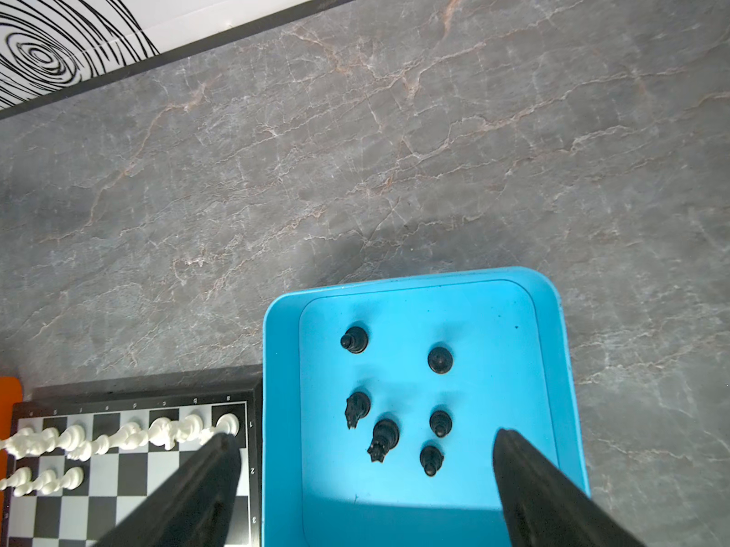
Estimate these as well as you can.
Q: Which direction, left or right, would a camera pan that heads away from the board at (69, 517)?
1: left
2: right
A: 2
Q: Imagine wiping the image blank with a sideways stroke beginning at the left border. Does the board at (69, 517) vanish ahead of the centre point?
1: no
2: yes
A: 2
